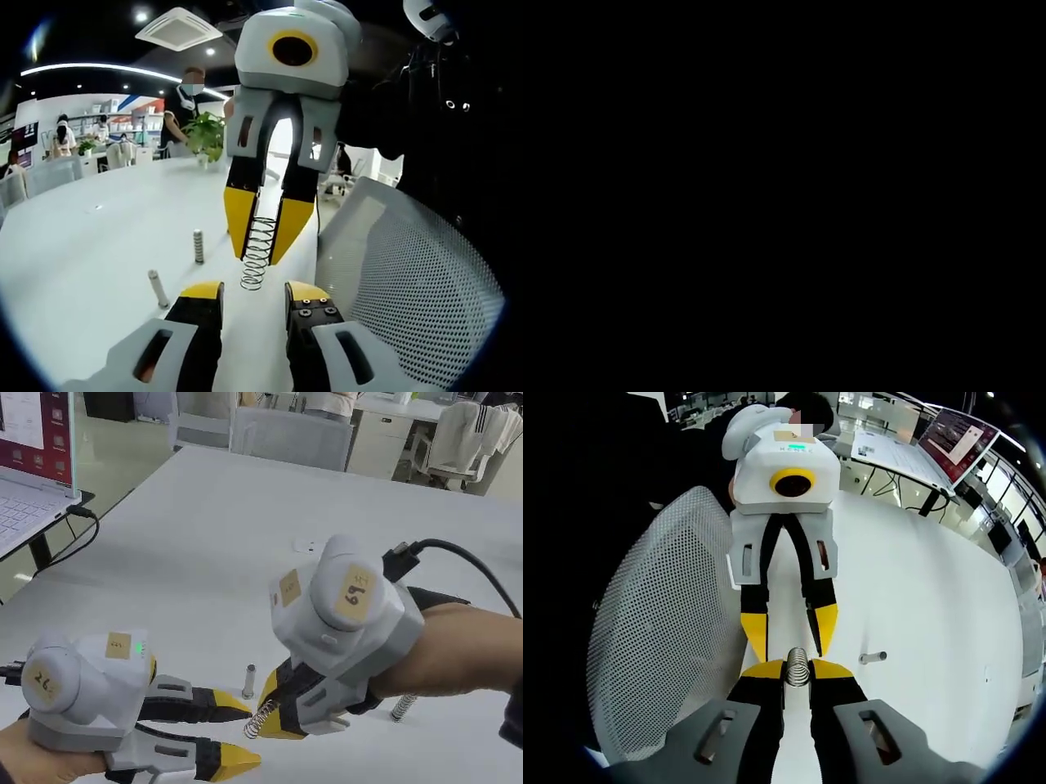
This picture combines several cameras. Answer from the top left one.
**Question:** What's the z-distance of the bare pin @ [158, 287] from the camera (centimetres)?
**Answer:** About 14.5 cm.

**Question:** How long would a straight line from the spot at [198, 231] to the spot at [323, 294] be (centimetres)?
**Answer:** About 19.3 cm.

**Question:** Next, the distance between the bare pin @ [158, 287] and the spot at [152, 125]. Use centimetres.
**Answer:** About 457.7 cm.

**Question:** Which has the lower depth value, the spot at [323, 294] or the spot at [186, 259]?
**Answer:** The spot at [323, 294].

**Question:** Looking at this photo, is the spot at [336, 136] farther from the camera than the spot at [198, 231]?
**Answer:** No.

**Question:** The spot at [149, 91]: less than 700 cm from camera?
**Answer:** Yes.

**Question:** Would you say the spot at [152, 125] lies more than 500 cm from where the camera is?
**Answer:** No.

